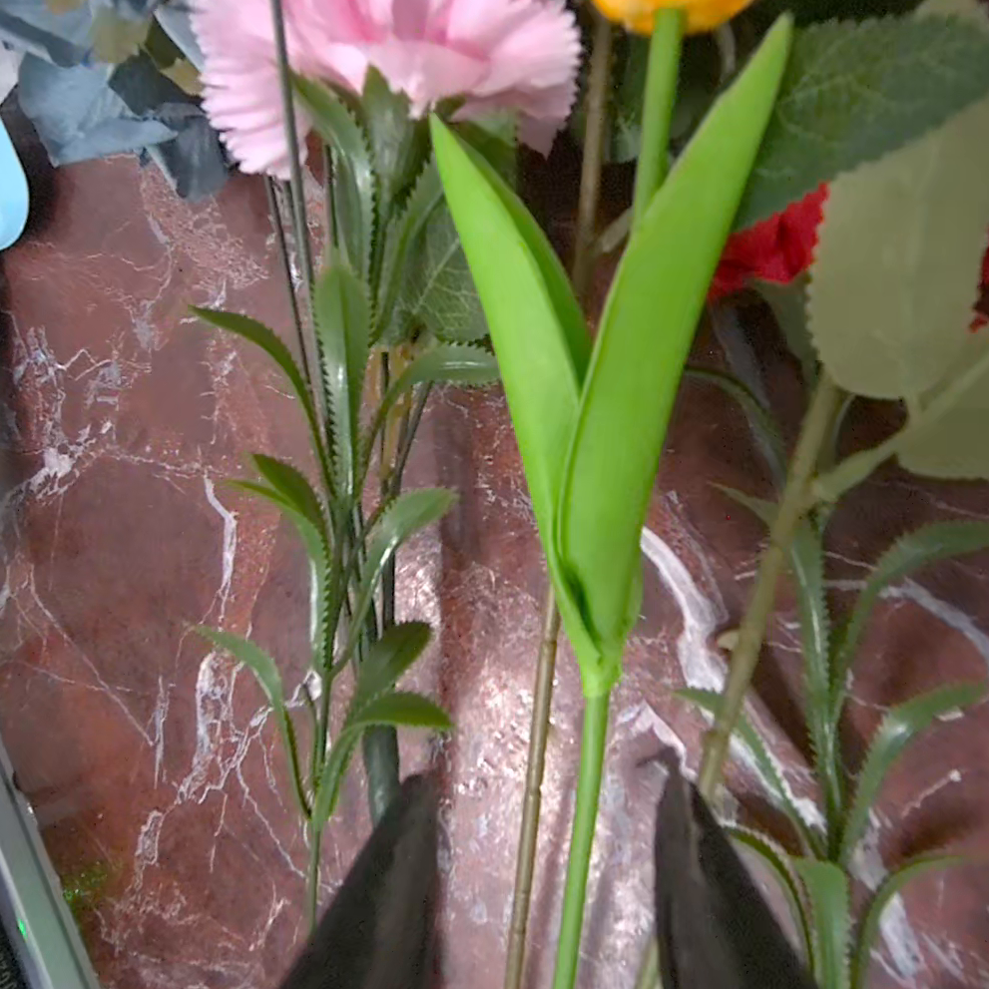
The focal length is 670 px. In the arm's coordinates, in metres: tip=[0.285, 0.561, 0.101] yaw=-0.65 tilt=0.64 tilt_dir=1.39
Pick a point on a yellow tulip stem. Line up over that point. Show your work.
Yellow tulip stem: at (666, 35)
Spot straight below the gripper: (612, 713)
Error right in the picture ≈ 0.017 m
Error up in the picture ≈ 0.113 m
Picture right, in the arm's axes = (cos(yaw), sin(yaw)) = (cos(-0.65), sin(-0.65)) = (0.796, -0.605)
Picture up, in the arm's axes = (-sin(yaw), cos(yaw)) = (0.605, 0.796)
Move = error right · picture right + error up · picture up = 0.017 · (0.796, -0.605) + 0.113 · (0.605, 0.796) = (0.082, 0.080) m
Goal = tip + move = (0.285, 0.561) + (0.082, 0.080) = (0.367, 0.641) m
Length of the move = √(0.082² + 0.080²) = 0.115 m
Already lined up (within 0.02 m)? 0.115 ≥ 0.02, so no
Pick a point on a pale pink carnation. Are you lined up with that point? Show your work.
Pale pink carnation: at (419, 2)
Spot straight below the gripper: (612, 713)
Error right in the picture ≈ -0.022 m
Error up in the picture ≈ 0.116 m
Picture right, in the arm's axes = (cos(yaw), sin(yaw)) = (cos(-0.65), sin(-0.65)) = (0.796, -0.605)
Picture up, in the arm's axes = (-sin(yaw), cos(yaw)) = (0.605, 0.796)
Move = error right · picture right + error up · picture up = -0.022 · (0.796, -0.605) + 0.116 · (0.605, 0.796) = (0.053, 0.106) m
Goal = tip + move = (0.285, 0.561) + (0.053, 0.106) = (0.338, 0.667) m
Length of the move = √(0.053² + 0.106²) = 0.119 m
Lined up (within 0.02 m)? 0.119 ≥ 0.02, so no
